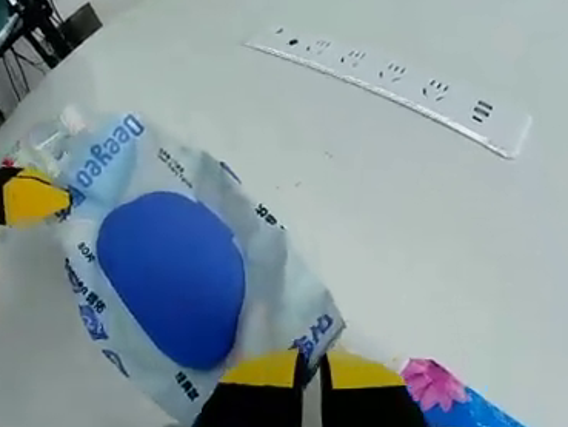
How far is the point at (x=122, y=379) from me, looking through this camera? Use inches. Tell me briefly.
Roughly 7.1 in.
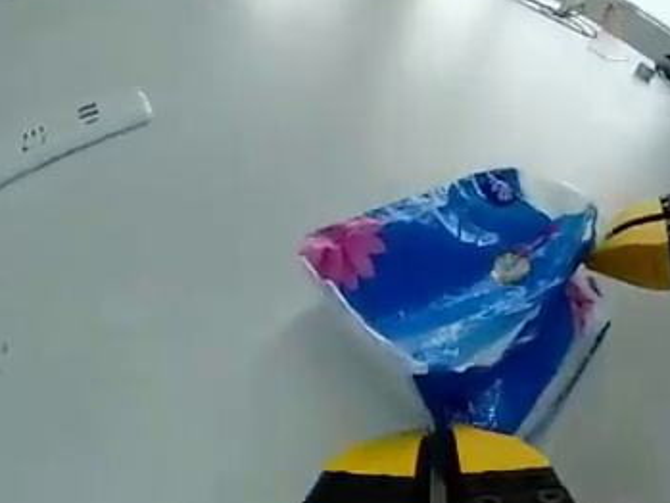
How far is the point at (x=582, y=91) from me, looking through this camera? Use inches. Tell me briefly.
Roughly 17.0 in.
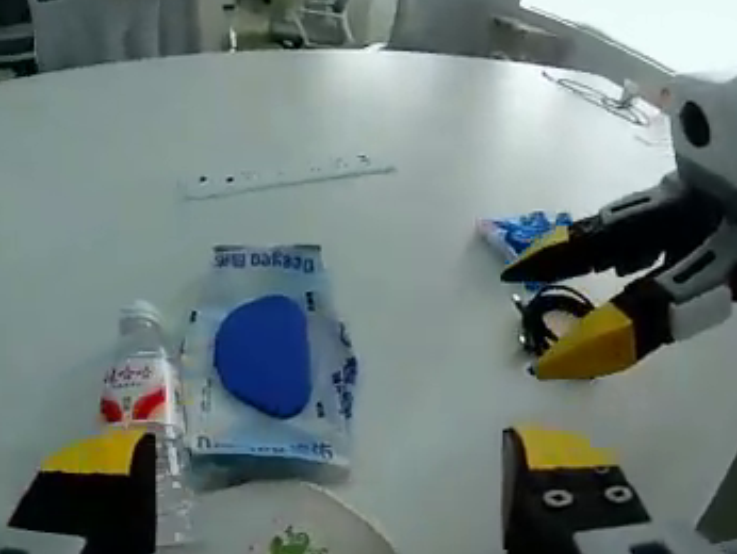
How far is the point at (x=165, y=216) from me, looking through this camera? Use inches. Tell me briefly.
Roughly 17.6 in.
